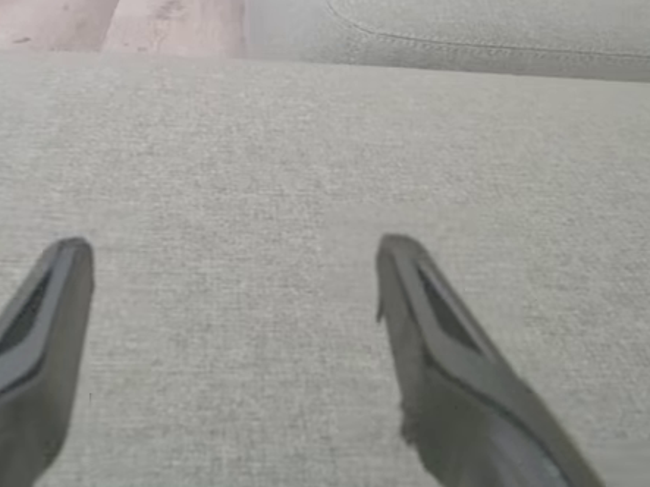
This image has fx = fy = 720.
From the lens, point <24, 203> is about 0.239m away.
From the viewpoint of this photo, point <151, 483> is 0.165m away.
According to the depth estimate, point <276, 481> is 0.171m from the camera.
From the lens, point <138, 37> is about 1.348m away.
